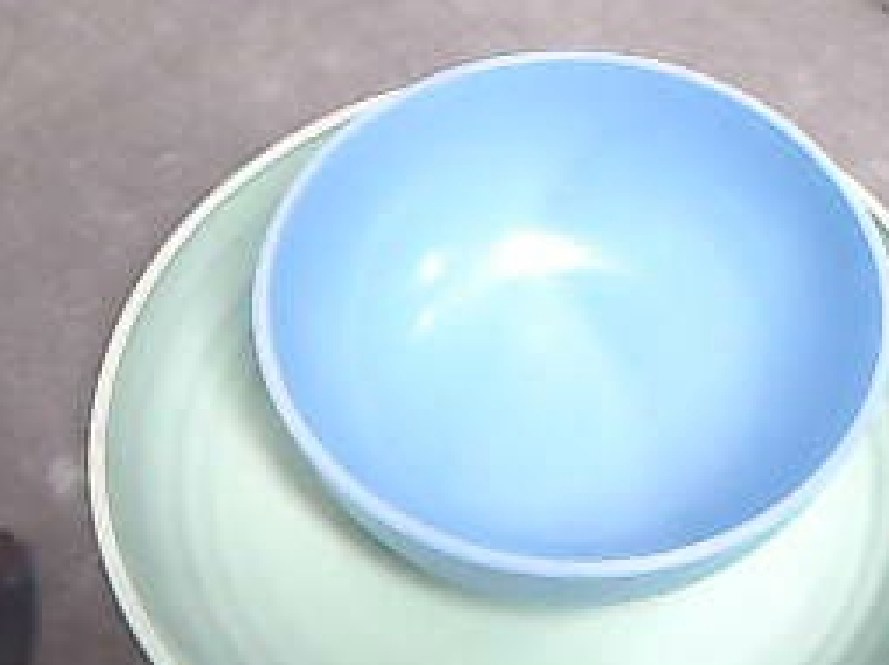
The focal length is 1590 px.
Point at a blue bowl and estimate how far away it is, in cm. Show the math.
Position in the image: (575, 299)
Edges: (358, 516), (782, 124)
Apparent size = √((782 − 358)² + (516 − 124)²) = 577 px
Actual size ≈ 13.2 cm
Distance = focal length × actual size ÷ apparent size = 1590 × 13.2 ÷ 577 = 36.4 cm
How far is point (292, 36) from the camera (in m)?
0.463
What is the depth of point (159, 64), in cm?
45.3
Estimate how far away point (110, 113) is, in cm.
44.1
